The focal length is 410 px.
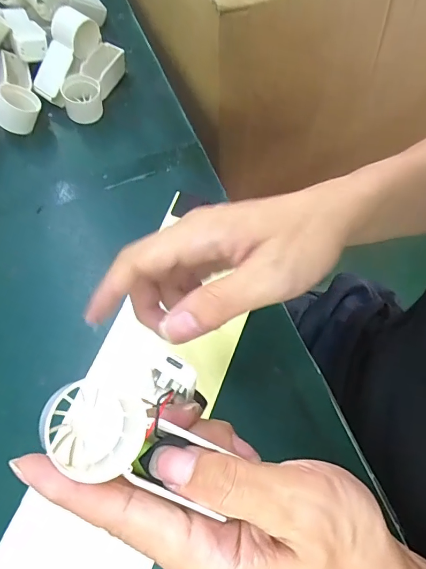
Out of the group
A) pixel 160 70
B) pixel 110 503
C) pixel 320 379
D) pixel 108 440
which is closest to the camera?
pixel 110 503

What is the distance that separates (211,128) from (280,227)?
375mm

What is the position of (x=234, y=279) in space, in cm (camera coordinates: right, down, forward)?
(1.1, -0.3, 21.3)

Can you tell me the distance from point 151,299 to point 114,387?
64 millimetres

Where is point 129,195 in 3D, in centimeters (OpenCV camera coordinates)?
(-8.6, -9.2, 42.7)

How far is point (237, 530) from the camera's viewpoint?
0.568 ft

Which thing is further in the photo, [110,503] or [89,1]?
[89,1]

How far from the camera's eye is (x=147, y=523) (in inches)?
6.35

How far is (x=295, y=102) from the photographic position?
51.7 centimetres

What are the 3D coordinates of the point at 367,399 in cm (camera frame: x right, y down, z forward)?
(15.4, 11.4, 41.1)

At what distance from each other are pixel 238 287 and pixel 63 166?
1.031ft

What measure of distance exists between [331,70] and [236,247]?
14.42 inches

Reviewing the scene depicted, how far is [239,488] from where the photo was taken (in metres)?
0.166

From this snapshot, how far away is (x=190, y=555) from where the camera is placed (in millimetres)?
161

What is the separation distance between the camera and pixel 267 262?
211 mm

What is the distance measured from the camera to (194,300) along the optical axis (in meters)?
0.214

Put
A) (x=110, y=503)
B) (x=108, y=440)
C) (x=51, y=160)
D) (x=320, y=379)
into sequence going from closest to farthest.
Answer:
(x=110, y=503)
(x=108, y=440)
(x=320, y=379)
(x=51, y=160)

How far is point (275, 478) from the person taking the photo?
0.550 ft

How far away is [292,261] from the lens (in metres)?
0.215

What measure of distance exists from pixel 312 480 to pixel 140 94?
0.462m

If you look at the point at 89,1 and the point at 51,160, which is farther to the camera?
the point at 89,1

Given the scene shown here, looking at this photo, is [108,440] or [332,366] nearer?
[108,440]

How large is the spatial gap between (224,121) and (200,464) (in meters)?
0.442
